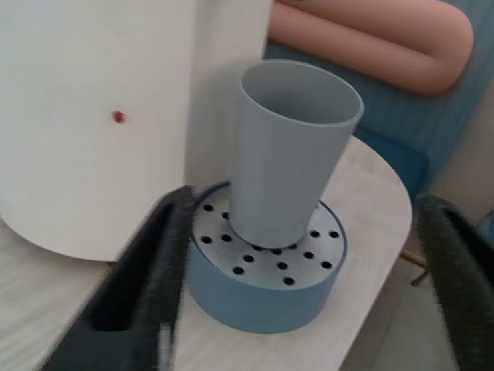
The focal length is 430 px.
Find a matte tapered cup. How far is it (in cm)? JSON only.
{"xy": [300, 110], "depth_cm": 29.9}
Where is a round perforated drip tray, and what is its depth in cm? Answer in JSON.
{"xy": [291, 268], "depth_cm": 30.3}
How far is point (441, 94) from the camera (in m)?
1.154
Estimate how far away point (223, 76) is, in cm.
27.5
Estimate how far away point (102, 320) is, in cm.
8.3
